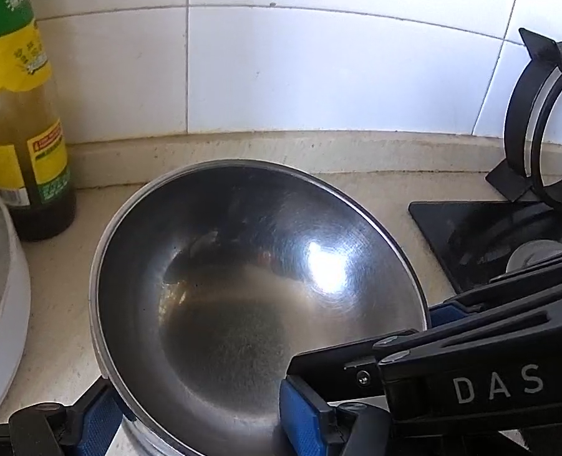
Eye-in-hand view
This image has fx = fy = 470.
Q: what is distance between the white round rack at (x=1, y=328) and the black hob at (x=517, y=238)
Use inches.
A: 18.2in
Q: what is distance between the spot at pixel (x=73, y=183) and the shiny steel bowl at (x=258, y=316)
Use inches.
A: 11.9in
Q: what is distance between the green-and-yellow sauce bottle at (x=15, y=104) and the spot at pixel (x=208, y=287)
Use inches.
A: 8.3in
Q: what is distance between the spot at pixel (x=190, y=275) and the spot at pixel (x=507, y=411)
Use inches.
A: 4.5in
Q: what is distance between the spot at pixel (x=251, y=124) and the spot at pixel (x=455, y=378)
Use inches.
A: 14.7in
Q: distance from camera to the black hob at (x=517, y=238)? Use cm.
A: 44.3cm
